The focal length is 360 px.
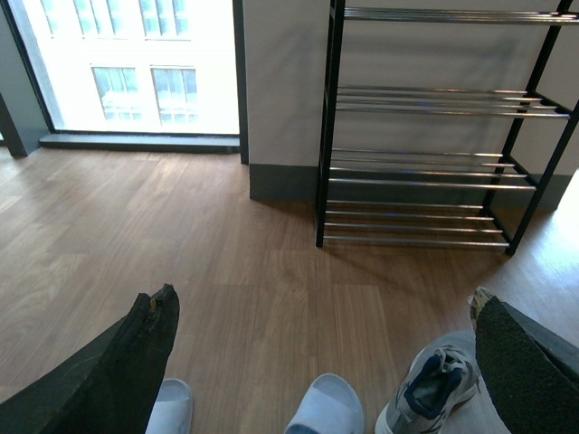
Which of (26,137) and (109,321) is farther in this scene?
(26,137)

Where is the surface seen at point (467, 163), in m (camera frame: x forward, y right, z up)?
(1.039, 0.516, 0.171)

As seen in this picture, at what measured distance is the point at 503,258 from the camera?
2.945ft

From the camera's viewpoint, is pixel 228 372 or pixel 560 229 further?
pixel 560 229

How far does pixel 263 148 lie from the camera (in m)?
1.033

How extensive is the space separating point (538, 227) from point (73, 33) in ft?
6.040

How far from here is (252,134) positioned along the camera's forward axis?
101.3cm

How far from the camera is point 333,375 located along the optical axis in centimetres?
57.8

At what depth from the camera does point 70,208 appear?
1.072m

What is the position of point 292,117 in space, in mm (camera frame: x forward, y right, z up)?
(970, 10, 282)

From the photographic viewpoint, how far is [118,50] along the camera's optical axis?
1517mm

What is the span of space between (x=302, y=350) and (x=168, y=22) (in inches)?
56.02

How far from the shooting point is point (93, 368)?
0.067m

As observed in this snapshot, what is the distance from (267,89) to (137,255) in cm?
52.8

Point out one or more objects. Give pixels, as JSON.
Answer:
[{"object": "window", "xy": [137, 68]}]

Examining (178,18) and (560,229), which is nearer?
(560,229)

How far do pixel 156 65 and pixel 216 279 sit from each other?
3.846 feet

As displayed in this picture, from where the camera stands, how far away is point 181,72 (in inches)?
62.09
